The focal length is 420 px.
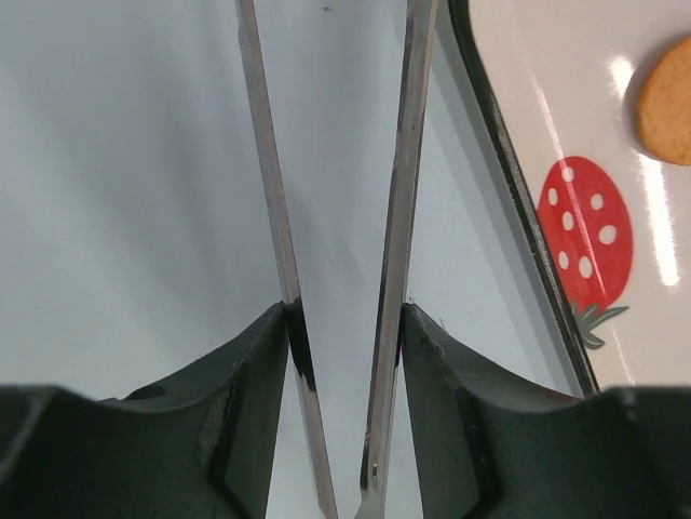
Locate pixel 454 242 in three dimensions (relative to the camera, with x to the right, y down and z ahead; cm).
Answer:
(4.4, -0.8, 17.8)

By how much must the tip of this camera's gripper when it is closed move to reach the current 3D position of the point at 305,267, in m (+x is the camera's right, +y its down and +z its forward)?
(-0.018, -0.016, 0.038)

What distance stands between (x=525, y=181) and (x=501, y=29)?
0.170 feet

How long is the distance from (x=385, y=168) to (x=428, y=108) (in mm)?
27

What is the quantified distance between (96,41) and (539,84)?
16.9 centimetres

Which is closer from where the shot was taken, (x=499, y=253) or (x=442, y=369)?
(x=442, y=369)

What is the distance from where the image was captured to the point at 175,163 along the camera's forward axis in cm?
17.6

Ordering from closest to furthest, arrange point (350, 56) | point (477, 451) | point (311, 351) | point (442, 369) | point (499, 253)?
point (477, 451) → point (442, 369) → point (350, 56) → point (499, 253) → point (311, 351)

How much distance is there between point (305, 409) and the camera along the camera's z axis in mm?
202

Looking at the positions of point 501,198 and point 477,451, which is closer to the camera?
point 477,451

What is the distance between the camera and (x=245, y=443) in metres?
0.089

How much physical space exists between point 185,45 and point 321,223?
86 mm

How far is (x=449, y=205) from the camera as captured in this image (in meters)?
0.173

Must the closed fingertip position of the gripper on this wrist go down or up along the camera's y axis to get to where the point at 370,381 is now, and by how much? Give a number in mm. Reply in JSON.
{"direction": "down", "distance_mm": 39}

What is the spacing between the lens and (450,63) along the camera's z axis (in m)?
0.155

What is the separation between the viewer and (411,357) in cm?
12.5

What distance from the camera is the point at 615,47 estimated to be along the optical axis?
145 mm

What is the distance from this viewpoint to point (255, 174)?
0.175 metres

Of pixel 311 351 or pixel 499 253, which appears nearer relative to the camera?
pixel 499 253

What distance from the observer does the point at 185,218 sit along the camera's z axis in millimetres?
184

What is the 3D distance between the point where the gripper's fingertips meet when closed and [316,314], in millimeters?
47

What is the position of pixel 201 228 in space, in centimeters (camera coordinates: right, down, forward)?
(-6.5, -1.5, 18.5)

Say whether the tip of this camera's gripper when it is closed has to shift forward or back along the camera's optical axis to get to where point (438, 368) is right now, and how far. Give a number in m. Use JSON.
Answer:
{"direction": "back", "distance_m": 0.061}

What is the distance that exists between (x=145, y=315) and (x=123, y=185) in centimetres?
6.2

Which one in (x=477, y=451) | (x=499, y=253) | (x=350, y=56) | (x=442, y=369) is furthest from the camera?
(x=499, y=253)

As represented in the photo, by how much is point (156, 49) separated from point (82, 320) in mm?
132

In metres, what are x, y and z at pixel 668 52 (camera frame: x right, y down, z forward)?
(0.109, -0.071, 0.142)
